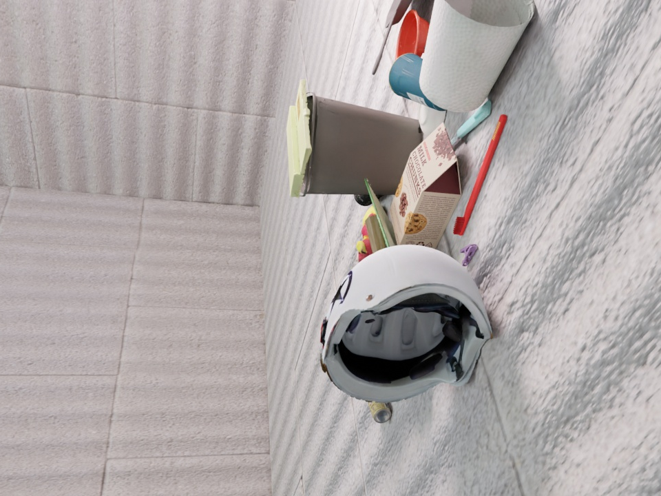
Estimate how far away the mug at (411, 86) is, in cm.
108.9
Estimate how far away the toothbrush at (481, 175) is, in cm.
95.4
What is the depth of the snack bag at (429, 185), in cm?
106.9
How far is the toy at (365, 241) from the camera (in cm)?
140.6
